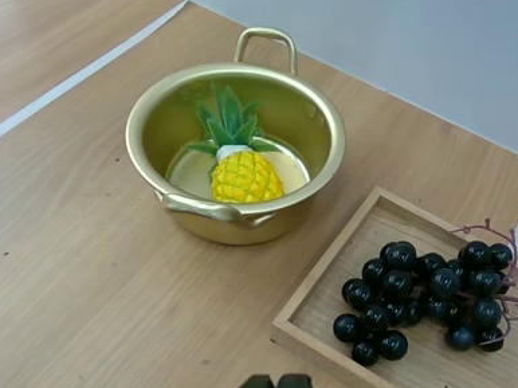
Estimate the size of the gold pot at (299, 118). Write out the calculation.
Actual size ~ 15.8 cm
Edge pixels: (191, 69), (292, 227)
Size in the image = sqrt((292 - 191)**2 + (227 - 69)**2) = 188 px
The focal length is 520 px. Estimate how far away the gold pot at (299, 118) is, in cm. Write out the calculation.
Distance from the camera = focal length * actual size / size in the image = 520 * 15.8 / 188 = 43.7 cm
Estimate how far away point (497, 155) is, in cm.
52.4
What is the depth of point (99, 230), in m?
0.416
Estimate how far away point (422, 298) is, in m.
0.375
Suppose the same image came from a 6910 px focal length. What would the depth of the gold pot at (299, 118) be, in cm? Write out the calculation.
Distance from the camera = focal length * actual size / size in the image = 6910 * 15.8 / 188 = 580.7 cm
